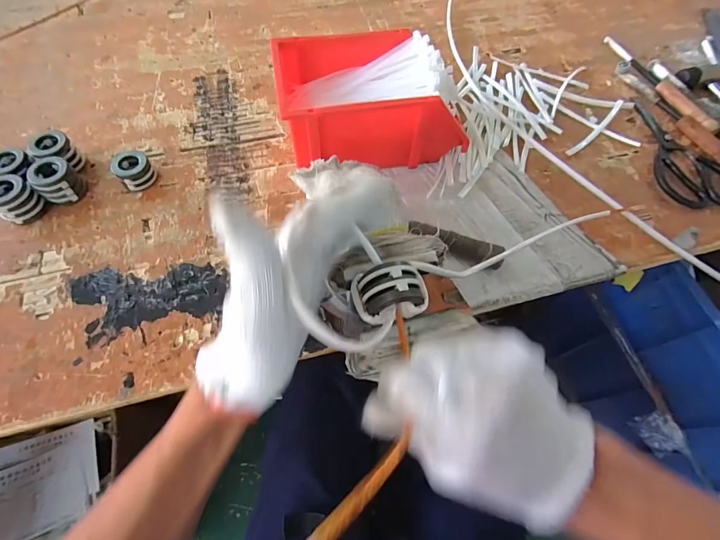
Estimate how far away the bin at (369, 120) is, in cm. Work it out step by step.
Endpoints: (281, 119), (457, 119)
Actual span ≈ 24.7 cm
Apparent span = 457 - 281 = 176 px
Focal length ≈ 360 px
Distance from the camera = focal length * actual span / apparent span = 360 * 24.7 / 176 = 50.5 cm
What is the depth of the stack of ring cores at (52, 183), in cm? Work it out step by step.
Endpoints: (35, 160), (77, 201)
Actual span ≈ 7.5 cm
Apparent span = sqrt((77 - 35)^2 + (201 - 160)^2) = 59 px
Distance from the camera = focal length * actual span / apparent span = 360 * 7.5 / 59 = 45.8 cm
